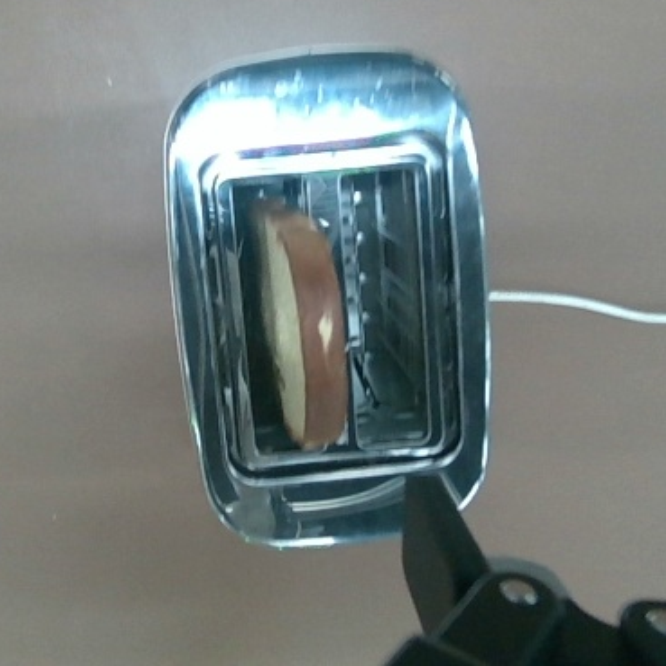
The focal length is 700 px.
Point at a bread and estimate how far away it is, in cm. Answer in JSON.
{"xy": [305, 327], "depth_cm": 29.2}
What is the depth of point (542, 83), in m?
0.510
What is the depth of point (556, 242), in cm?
52.5
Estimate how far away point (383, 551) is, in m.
0.560
